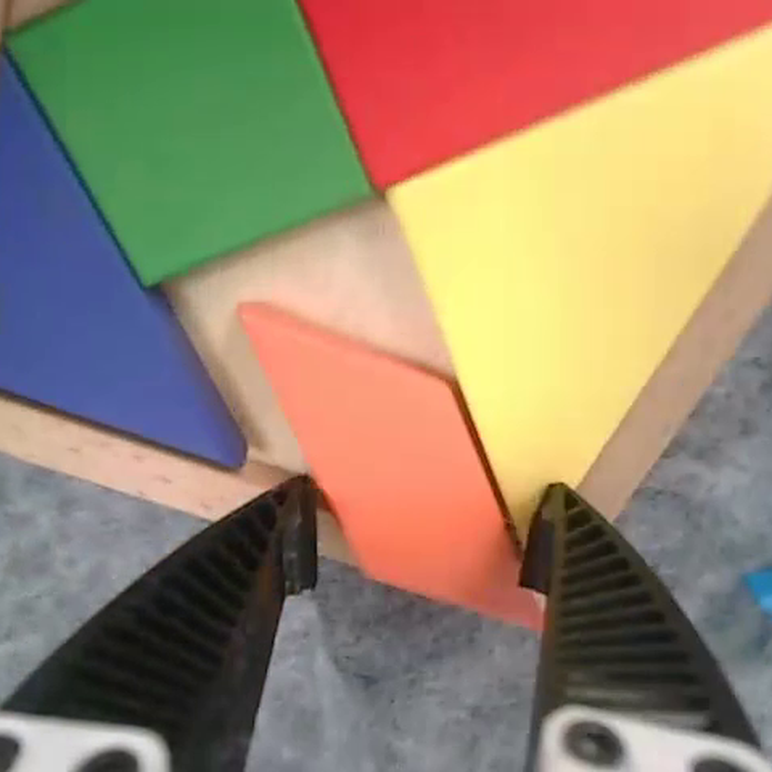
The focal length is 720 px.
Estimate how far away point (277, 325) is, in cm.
11.9
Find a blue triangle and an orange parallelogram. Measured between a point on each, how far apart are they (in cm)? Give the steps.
Blue triangle: pixel (58, 307), depth ≈ 11.8 cm
Orange parallelogram: pixel (372, 435), depth ≈ 12.8 cm
Gap across the image ≈ 5.5 cm
Depth gap = 12.8 − 11.8 = 1.0 cm
Distance = √(gap across the image² + depth gap²) = √(5.5² + 1.0²) = 5.6 cm
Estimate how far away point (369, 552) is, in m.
0.139
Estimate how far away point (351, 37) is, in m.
0.101
